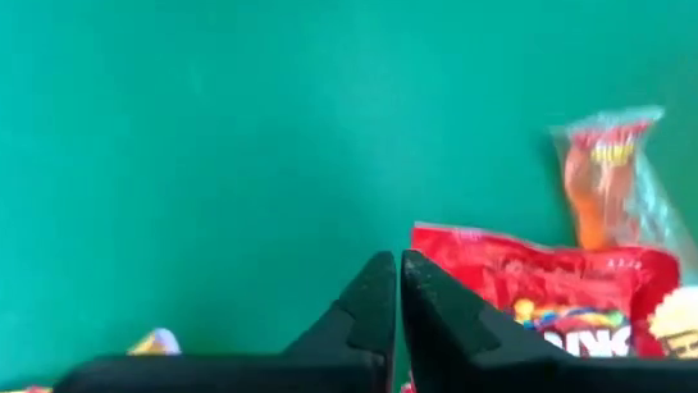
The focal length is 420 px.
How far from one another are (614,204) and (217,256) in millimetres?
135

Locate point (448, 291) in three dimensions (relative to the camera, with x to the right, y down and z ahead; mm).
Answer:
(19, 18, 78)

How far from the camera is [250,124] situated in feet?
0.444

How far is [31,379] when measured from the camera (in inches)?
5.09

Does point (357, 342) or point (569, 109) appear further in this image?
point (569, 109)

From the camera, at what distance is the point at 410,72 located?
0.139m

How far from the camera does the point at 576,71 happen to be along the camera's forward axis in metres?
0.143

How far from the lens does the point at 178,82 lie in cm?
13.4

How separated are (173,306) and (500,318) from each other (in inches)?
4.10

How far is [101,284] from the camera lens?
131mm

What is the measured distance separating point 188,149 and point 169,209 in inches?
0.79

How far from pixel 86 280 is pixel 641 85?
0.197 meters

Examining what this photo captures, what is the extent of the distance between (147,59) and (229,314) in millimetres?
85

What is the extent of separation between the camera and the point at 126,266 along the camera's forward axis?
0.132m

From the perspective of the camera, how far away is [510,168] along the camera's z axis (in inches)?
5.53

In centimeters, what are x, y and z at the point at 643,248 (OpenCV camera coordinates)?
(9.2, 1.6, 12.7)

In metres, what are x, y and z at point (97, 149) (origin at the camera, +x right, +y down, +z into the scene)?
(-0.079, -0.015, 0.132)

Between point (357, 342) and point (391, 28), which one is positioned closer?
point (357, 342)

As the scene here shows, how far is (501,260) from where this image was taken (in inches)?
5.05

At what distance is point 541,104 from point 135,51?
0.135 meters

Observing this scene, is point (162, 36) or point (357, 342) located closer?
point (357, 342)
